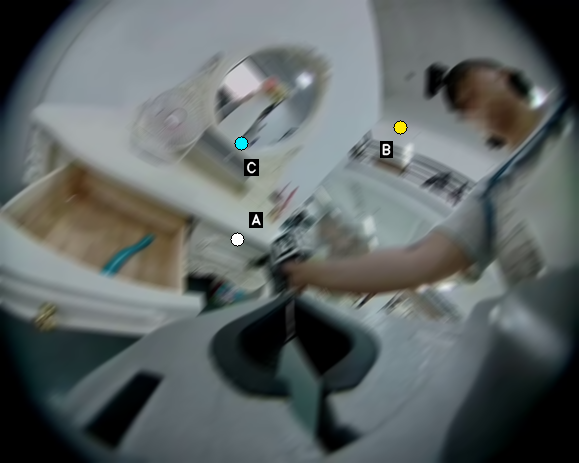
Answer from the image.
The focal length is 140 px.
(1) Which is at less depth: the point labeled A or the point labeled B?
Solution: Of the two, the point labeled A and the point labeled B, the one nearest the camera is the point labeled A.
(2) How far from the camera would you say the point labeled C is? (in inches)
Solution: The estimated depth of the point labeled C from the camera is 22.5 inches.
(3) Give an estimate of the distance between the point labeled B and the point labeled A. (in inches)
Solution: The distance separating the point labeled B and the point labeled A is roughly 195.0 inches.
